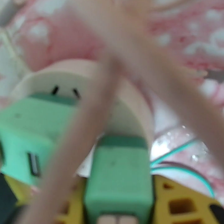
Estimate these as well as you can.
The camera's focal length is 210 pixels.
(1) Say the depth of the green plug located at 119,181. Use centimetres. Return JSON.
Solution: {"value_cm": 7.6}
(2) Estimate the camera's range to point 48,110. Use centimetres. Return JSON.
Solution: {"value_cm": 10.0}
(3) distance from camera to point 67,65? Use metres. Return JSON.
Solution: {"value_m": 0.119}
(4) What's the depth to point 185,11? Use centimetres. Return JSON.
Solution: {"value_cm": 11.2}
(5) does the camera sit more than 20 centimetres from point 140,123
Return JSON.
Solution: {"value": false}
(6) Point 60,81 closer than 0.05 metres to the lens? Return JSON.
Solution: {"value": false}
